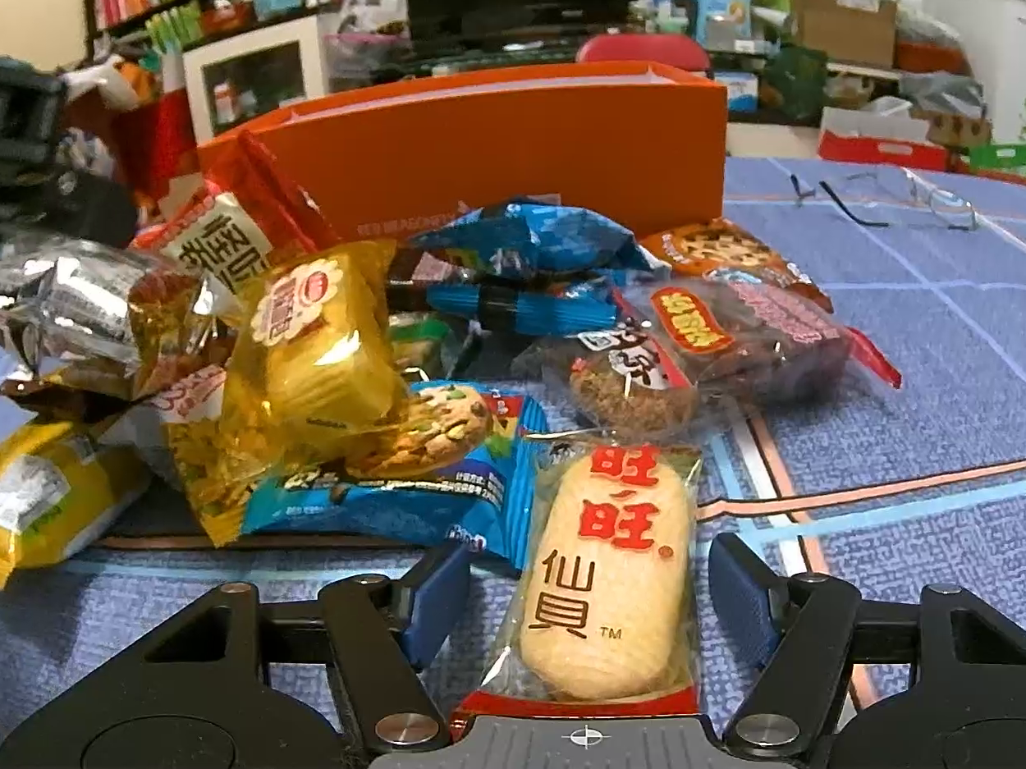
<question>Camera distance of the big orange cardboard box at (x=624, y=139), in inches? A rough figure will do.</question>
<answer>12 in.</answer>
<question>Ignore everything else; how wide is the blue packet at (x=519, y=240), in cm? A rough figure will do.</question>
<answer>3 cm.</answer>
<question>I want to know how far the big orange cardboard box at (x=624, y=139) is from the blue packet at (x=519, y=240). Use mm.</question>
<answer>117 mm.</answer>
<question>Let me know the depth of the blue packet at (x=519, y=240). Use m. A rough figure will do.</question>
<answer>0.22 m.</answer>
